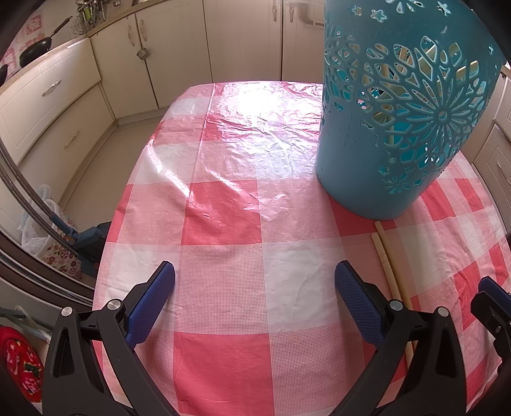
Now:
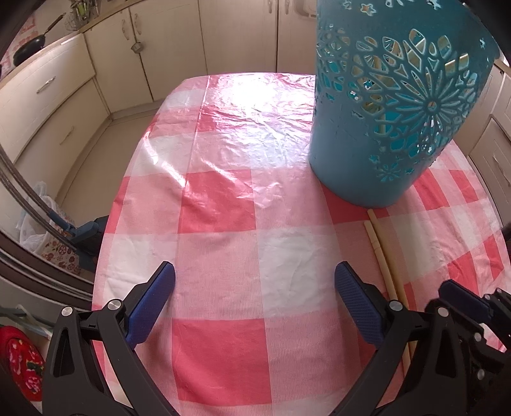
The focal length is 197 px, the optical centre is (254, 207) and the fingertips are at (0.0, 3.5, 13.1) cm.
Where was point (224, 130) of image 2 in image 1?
[230, 139]
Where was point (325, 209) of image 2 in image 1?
[332, 222]
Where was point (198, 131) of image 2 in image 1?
[203, 140]
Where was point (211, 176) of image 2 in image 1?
[216, 186]
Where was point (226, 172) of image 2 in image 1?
[231, 183]
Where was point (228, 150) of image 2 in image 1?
[234, 160]
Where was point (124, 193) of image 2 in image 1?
[127, 201]
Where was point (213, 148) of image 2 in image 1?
[218, 158]
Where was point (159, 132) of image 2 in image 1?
[164, 140]
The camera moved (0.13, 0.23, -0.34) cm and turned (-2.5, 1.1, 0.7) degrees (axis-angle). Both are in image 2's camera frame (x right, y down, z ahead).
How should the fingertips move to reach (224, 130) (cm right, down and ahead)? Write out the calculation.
Match in image 1: (230, 139)
Lens distortion: small
Without the rotation = (230, 139) rotated by (2.5, -1.1, -0.7) degrees = (225, 129)
Parallax in x = 225 - 224 = 1 px, too small to triangulate
Depth by eye ≈ 18.6 cm
Right of the camera ≈ -3.0 cm
Down from the camera ≈ -7.7 cm
From the fingertips = (right, down, depth) - fingertips = (-3.0, -7.7, 18.6) - (0.0, 3.5, 13.1) = (-3.0, -11.2, 5.5) cm
If I closed now, would that point be between the fingertips? no
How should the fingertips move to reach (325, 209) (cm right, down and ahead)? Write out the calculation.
Match in image 1: (332, 222)
Lens distortion: small
Without the rotation = (332, 222) rotated by (2.5, -1.1, -0.7) degrees = (328, 212)
Parallax in x = 328 - 325 = 3 px, too small to triangulate
Depth by eye ≈ 13.8 cm
Right of the camera ≈ 5.2 cm
Down from the camera ≈ 0.1 cm
From the fingertips = (right, down, depth) - fingertips = (5.2, 0.1, 13.8) - (0.0, 3.5, 13.1) = (5.2, -3.4, 0.7) cm
If I closed now, would that point be between the fingertips? no
